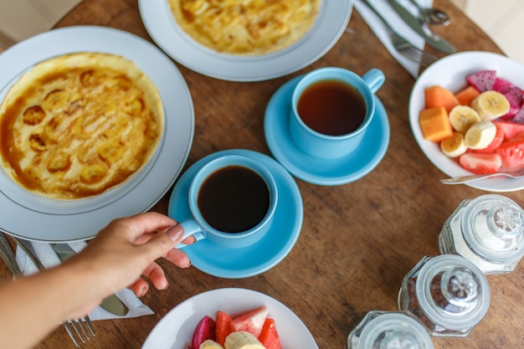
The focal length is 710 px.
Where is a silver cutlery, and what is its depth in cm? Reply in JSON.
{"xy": [108, 301], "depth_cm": 77.1}
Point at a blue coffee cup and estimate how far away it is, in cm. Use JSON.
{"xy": [219, 234], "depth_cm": 75.3}
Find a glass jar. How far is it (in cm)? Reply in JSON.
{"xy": [445, 295], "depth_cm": 71.5}
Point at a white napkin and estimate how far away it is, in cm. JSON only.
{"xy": [54, 261], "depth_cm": 79.4}
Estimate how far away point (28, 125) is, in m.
0.860
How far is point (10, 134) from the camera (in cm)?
85.4
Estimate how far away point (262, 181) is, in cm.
79.7
